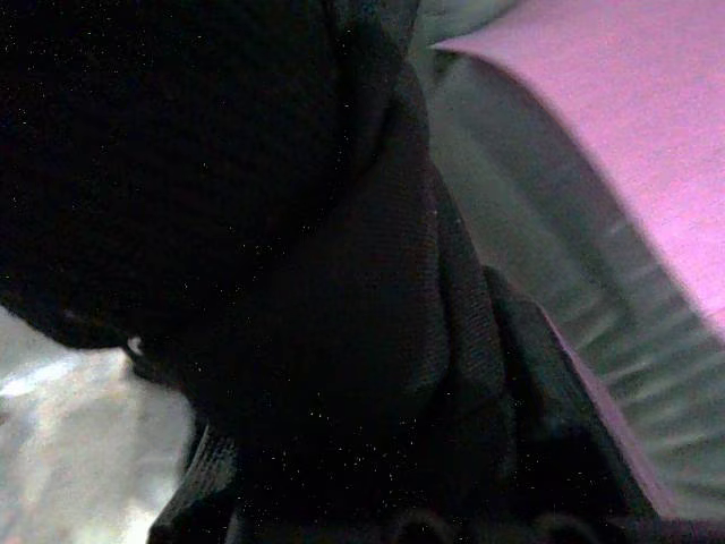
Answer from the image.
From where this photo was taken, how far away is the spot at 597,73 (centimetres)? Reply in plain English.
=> I'd say 31.3 cm.
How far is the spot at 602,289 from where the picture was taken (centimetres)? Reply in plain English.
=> Depth: 30.5 cm.
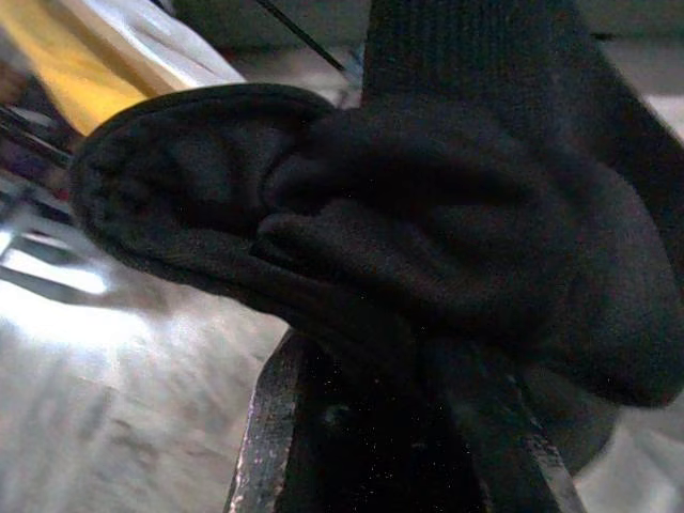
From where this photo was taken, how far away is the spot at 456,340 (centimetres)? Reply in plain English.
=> I'd say 6.5 cm.
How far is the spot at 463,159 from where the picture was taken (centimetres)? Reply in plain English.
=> Depth: 6.4 cm.
